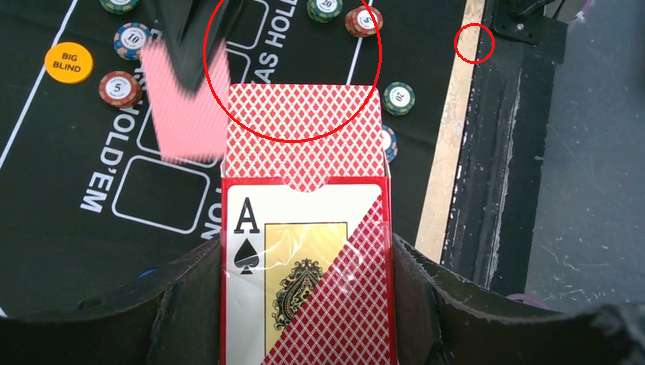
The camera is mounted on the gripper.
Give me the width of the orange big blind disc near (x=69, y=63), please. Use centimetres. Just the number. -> 5.3
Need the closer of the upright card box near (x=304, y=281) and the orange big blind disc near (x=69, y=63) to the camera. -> upright card box
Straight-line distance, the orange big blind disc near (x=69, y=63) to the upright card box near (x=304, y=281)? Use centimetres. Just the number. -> 42.8
